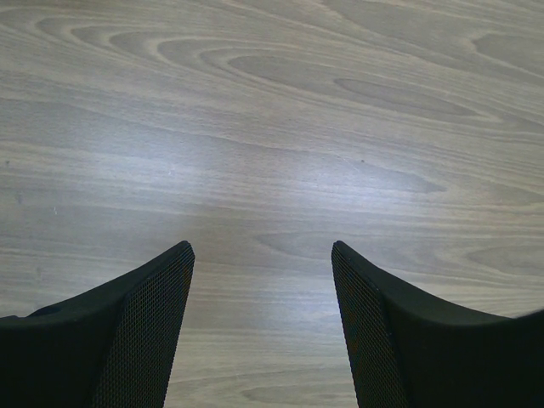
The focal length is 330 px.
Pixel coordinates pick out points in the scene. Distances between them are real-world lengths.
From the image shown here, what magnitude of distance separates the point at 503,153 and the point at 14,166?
1.452 feet

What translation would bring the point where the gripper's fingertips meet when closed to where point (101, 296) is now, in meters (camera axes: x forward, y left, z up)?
(-0.063, 0.039, -0.007)

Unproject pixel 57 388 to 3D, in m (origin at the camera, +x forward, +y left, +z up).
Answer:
(0.061, 0.040, -0.034)

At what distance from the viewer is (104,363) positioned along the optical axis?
0.239 feet

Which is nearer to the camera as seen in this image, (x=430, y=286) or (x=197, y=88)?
(x=197, y=88)

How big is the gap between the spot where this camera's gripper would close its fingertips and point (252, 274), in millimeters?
143

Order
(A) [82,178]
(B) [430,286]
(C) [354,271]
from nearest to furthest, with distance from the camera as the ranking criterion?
(C) [354,271]
(A) [82,178]
(B) [430,286]

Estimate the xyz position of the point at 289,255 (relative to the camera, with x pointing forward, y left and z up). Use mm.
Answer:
(293, -13, -41)

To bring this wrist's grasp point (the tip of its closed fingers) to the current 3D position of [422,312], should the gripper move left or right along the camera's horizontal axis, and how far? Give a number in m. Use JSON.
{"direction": "right", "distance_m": 0.038}

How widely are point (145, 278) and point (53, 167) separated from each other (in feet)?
0.678

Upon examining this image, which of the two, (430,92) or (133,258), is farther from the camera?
(430,92)

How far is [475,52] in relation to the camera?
33.0 cm

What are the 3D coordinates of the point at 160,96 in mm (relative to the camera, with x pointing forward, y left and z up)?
(266, 92, 90)

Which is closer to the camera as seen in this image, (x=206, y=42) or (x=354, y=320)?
(x=354, y=320)

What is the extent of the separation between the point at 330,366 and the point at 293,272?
96 mm

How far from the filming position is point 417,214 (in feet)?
1.050

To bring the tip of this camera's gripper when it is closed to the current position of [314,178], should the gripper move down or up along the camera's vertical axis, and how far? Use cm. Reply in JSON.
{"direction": "up", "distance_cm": 4.4}

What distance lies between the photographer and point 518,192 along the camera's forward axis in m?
0.346

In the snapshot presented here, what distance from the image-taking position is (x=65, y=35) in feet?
0.821

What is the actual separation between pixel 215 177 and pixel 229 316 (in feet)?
0.390

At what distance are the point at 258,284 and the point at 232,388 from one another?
3.67 inches

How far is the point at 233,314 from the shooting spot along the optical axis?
11.17 inches

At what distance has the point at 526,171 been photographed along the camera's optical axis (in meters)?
0.347

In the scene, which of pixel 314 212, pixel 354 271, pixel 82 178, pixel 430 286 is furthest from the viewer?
pixel 430 286

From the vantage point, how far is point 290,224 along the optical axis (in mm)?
292

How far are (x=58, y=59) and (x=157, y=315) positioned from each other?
0.797ft

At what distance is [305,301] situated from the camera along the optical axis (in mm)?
297
